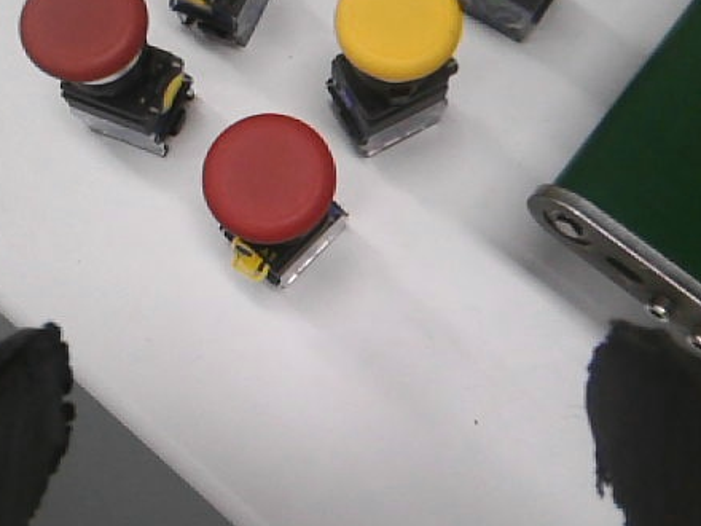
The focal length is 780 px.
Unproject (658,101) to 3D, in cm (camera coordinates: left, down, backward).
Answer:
(-9.0, -4.7, -22.9)

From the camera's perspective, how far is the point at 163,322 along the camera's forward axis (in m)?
0.28

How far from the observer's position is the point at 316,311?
11.20 inches

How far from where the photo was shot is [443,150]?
11.72 inches

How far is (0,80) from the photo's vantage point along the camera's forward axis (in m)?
0.30

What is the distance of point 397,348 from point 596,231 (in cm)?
8.9

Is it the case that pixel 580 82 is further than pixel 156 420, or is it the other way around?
pixel 580 82

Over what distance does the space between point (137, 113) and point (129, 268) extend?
2.34 inches

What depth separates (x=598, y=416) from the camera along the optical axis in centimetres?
11.8

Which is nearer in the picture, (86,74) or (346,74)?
(86,74)

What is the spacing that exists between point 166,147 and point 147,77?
4.2 centimetres

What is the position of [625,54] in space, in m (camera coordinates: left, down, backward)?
(-0.108, -0.082, -0.305)

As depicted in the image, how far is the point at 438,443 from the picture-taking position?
0.903 feet

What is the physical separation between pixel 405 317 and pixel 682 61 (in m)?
0.12

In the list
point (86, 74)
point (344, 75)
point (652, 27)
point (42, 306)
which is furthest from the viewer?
point (652, 27)

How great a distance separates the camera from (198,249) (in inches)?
11.38

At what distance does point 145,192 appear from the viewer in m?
0.29

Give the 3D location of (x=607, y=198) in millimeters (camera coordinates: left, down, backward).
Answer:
(-73, -18, -222)

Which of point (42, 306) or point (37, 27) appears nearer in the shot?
point (37, 27)

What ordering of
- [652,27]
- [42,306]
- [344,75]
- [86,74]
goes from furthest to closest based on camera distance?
1. [652,27]
2. [42,306]
3. [344,75]
4. [86,74]

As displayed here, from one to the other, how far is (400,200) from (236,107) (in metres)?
0.07

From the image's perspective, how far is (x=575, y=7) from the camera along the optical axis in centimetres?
30.9

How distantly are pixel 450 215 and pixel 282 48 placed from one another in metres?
0.10
